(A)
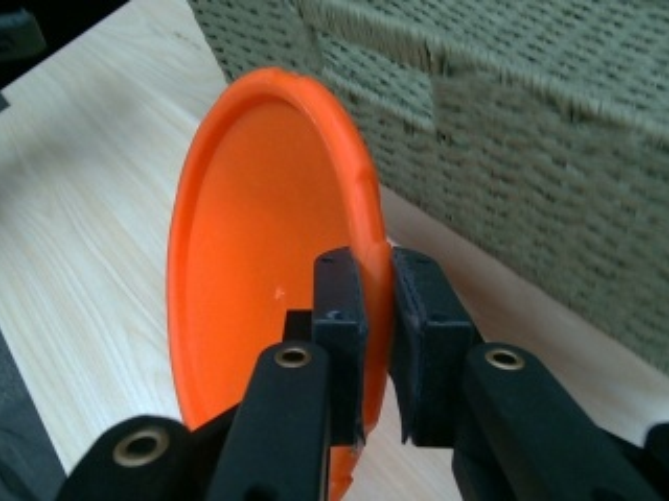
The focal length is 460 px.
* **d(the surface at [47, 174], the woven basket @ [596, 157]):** 16.2 inches
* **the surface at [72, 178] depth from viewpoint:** 14.8 inches
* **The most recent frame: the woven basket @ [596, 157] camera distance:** 6.1 inches
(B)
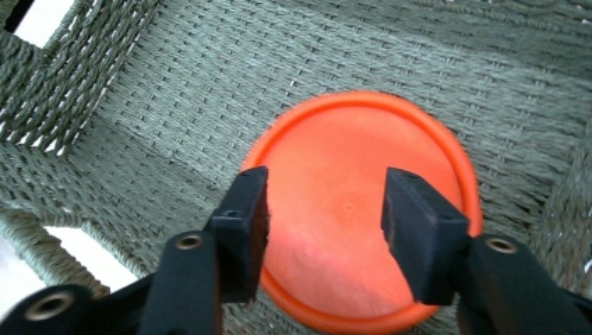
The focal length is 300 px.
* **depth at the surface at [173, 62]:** 11.5 inches
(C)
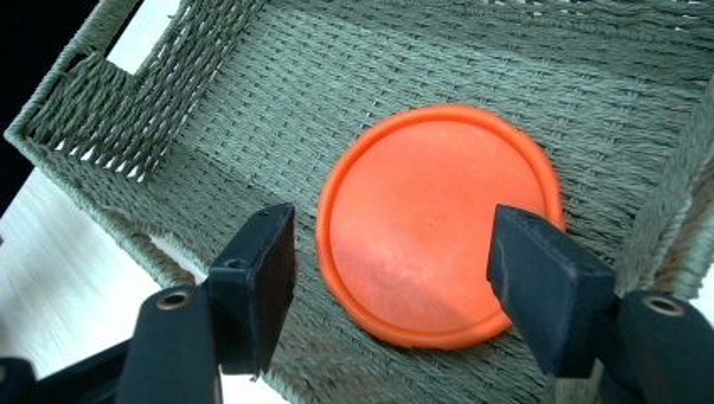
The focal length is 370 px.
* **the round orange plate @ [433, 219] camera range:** 8.7 inches
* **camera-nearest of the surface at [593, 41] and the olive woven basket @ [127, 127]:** The surface at [593, 41]
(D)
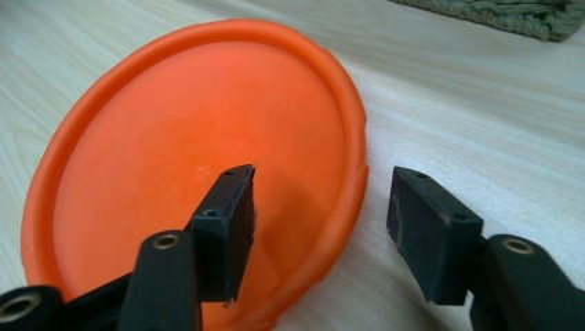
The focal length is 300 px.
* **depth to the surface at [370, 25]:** 6.0 inches
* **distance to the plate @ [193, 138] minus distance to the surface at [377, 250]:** 1.5 inches
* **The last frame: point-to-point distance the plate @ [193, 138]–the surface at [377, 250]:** 3.9 inches
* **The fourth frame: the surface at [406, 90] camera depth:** 5.2 inches
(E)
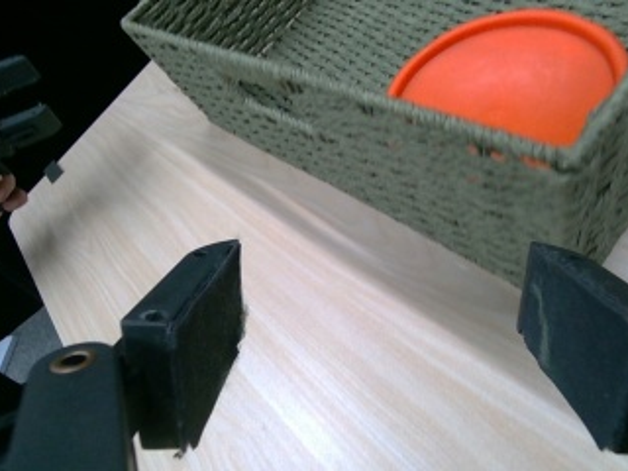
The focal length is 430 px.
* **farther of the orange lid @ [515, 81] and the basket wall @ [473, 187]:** The orange lid
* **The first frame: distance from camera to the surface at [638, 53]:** 11.8 inches
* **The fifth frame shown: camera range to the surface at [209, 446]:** 10.8 inches
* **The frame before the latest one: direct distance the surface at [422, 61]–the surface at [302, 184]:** 3.1 inches
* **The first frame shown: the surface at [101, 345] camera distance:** 11.2 inches
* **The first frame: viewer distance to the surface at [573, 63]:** 12.2 inches
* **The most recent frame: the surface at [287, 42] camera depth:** 17.6 inches
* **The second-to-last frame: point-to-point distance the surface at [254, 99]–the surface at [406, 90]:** 2.7 inches
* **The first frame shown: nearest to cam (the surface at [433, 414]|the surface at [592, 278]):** The surface at [433, 414]
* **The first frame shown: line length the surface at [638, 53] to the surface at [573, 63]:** 1.5 inches
